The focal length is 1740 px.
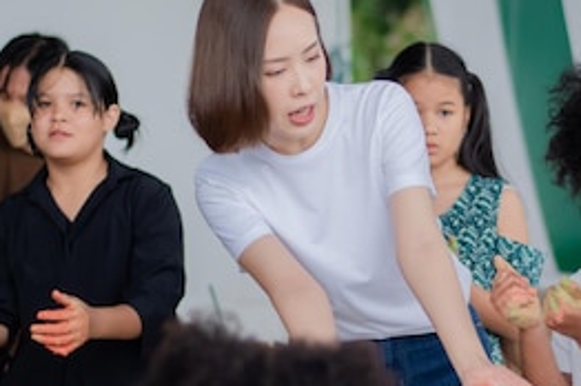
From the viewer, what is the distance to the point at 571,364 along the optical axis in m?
2.63

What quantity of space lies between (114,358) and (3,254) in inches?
11.6

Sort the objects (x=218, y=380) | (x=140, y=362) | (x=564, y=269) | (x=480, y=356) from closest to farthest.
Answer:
(x=218, y=380) → (x=480, y=356) → (x=140, y=362) → (x=564, y=269)

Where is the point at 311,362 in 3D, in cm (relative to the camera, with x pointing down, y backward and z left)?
(18, -187, -2)

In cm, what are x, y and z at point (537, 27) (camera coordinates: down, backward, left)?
(-49, -509, -73)

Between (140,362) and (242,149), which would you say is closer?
(242,149)

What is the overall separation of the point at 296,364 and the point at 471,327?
2.10ft

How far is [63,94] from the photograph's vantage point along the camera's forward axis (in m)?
3.20

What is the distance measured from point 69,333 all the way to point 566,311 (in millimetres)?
925

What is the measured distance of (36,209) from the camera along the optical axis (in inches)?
127

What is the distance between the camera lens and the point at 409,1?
20.3m

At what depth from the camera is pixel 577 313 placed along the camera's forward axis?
224 cm

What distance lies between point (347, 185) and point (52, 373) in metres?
0.82

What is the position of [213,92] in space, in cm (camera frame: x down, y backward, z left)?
(-15, -253, 11)

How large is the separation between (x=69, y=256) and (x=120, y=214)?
12 cm

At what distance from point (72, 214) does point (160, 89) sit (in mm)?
2815

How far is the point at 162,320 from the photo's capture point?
122 inches

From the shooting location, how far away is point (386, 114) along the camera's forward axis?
2.61m

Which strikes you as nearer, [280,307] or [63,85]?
[280,307]

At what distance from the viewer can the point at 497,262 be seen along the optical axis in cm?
242

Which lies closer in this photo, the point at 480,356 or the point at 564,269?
the point at 480,356

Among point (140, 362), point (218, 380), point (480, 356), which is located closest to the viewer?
point (218, 380)

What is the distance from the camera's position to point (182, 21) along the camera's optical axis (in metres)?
6.05
